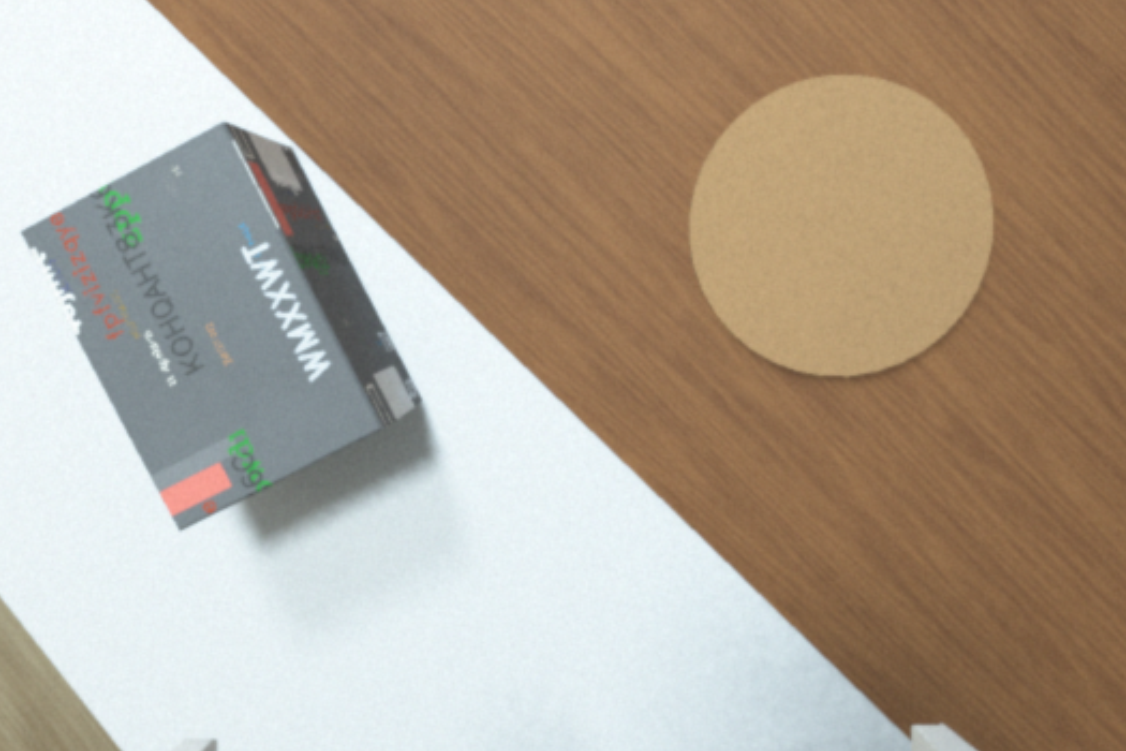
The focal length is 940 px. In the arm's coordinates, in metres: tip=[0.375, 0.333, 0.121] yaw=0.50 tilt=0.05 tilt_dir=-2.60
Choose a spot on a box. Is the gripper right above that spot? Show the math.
Box: pixel (221, 318)
Spot straight below the gripper: (588, 464)
Error right in the image ≈ -0.100 m
Error up in the image ≈ 0.053 m
Image right, in the arm's axes = (cos(yaw), sin(yaw)) = (cos(0.50), sin(0.50)) = (0.878, 0.479)
Image up, in the arm's axes = (-sin(yaw), cos(yaw)) = (-0.479, 0.878)
Move = error right × image right + error up × image up = -0.100 × (0.878, 0.479) + 0.053 × (-0.479, 0.878) = (-0.113, -0.001) m
Goal = tip + move = (0.375, 0.333) + (-0.113, -0.001) = (0.262, 0.332) m
Length of the move = √((-0.113)² + (-0.001)²) = 0.113 m
Lined up (within 0.02 m)? 0.113 ≥ 0.02, so no
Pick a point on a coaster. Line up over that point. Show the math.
Coaster: pixel (841, 226)
Spot straight below the gripper: (588, 464)
Error right in the image ≈ 0.082 m
Error up in the image ≈ 0.078 m
Image right, in the arm's axes = (cos(yaw), sin(yaw)) = (cos(0.50), sin(0.50)) = (0.878, 0.479)
Image up, in the arm's axes = (-sin(yaw), cos(yaw)) = (-0.479, 0.878)
Move = error right × image right + error up × image up = 0.082 × (0.878, 0.479) + 0.078 × (-0.479, 0.878) = (0.035, 0.108) m
Goal = tip + move = (0.375, 0.333) + (0.035, 0.108) = (0.410, 0.441) m
Length of the move = √(0.035² + 0.108²) = 0.114 m
Already lined up (within 0.02 m)? 0.114 ≥ 0.02, so no
